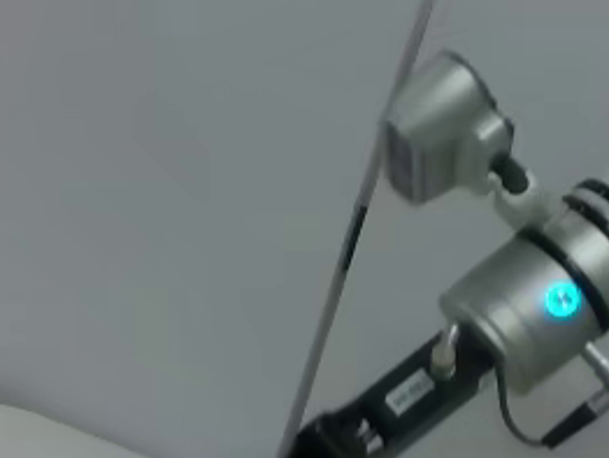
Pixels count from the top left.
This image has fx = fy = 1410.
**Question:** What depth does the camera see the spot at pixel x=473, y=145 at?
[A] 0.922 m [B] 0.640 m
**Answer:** B

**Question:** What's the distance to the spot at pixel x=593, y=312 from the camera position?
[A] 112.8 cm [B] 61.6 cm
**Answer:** B

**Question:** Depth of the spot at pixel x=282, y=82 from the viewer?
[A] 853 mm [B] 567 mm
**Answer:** A

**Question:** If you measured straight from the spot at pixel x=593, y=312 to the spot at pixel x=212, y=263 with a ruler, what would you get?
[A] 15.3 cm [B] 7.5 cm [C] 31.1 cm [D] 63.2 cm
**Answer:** C

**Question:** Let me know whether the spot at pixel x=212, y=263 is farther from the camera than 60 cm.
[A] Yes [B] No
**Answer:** A

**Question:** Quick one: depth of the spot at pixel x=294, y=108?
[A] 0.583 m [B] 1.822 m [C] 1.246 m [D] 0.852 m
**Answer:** D

